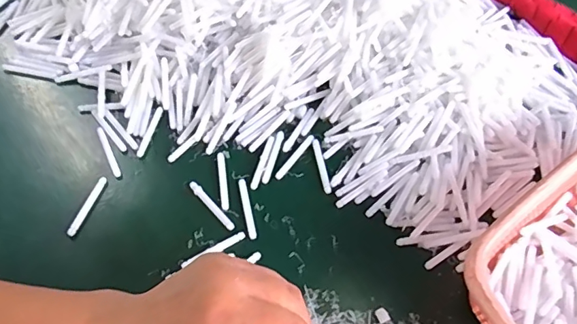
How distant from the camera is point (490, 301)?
0.332 metres

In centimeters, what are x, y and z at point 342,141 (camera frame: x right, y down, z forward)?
(5.4, -2.0, 47.8)

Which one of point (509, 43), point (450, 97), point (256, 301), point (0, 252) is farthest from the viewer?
point (509, 43)

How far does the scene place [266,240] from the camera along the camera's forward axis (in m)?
0.424

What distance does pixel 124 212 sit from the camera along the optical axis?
1.410ft

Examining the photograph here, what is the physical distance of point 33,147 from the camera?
456 millimetres

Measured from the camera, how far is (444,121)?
1.547ft

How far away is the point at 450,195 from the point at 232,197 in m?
0.203

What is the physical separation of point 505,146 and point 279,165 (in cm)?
22.3

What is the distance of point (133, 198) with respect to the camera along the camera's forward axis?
0.438 metres

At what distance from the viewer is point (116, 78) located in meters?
0.499

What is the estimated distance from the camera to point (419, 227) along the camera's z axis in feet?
1.411

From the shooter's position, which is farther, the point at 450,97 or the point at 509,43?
the point at 509,43

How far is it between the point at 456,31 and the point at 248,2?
0.226 meters

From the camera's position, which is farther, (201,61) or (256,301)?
(201,61)

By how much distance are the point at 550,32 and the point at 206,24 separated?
39.0 cm

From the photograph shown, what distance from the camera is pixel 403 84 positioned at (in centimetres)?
48.4

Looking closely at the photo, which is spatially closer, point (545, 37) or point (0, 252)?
point (0, 252)

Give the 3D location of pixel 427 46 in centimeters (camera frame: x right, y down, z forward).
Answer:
(14.5, -12.0, 50.2)

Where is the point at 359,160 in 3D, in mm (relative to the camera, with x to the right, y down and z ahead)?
(69, -2, 465)

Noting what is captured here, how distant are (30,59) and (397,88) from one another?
1.255 ft

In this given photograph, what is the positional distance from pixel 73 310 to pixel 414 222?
0.937 feet

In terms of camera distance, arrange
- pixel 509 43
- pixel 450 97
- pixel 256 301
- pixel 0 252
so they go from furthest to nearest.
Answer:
1. pixel 509 43
2. pixel 450 97
3. pixel 0 252
4. pixel 256 301
